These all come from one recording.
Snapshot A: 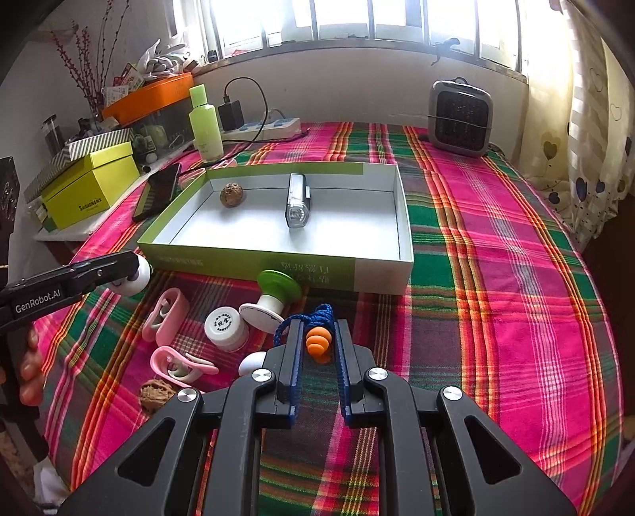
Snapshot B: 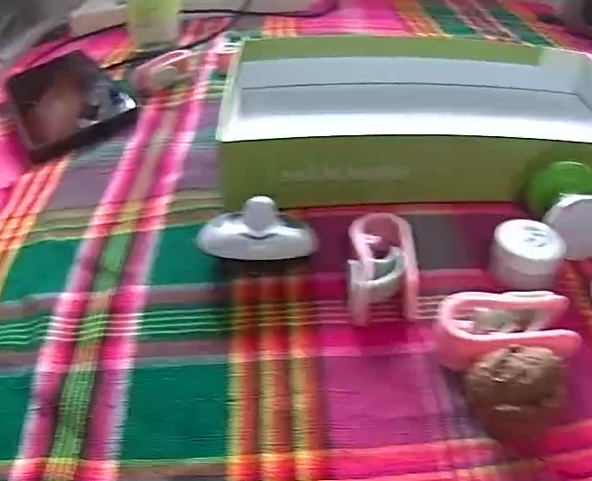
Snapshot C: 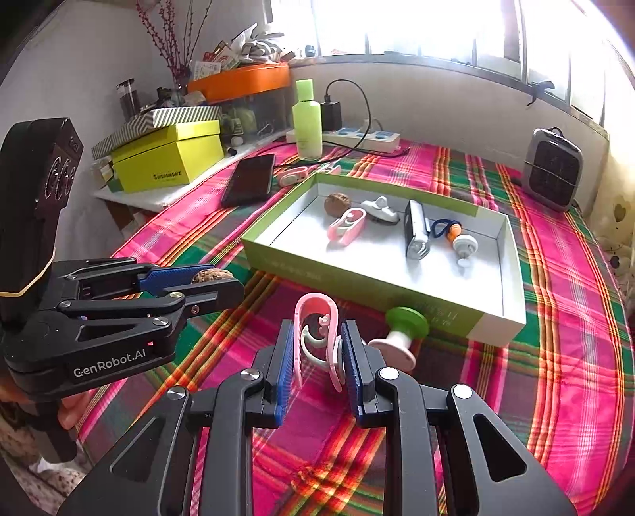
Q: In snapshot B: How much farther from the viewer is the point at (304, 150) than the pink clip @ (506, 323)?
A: Roughly 55 mm.
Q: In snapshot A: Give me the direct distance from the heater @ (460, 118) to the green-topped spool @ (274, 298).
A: Roughly 409 mm.
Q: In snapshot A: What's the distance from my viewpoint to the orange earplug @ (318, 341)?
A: Roughly 107 mm.
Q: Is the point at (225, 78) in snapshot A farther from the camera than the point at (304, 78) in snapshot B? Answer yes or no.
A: Yes.
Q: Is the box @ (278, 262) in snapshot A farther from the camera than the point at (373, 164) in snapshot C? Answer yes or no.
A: No.
